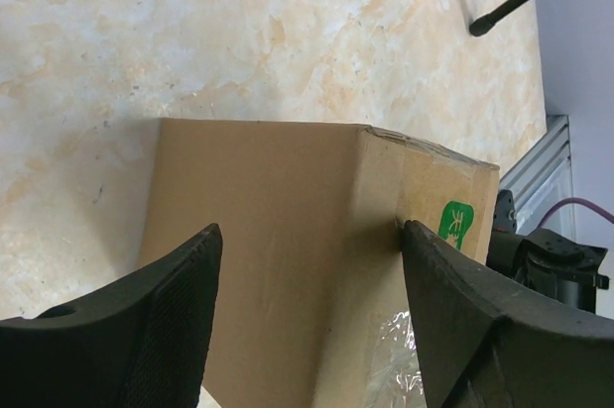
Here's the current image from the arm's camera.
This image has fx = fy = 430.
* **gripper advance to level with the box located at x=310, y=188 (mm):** 8
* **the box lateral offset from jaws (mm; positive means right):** -1
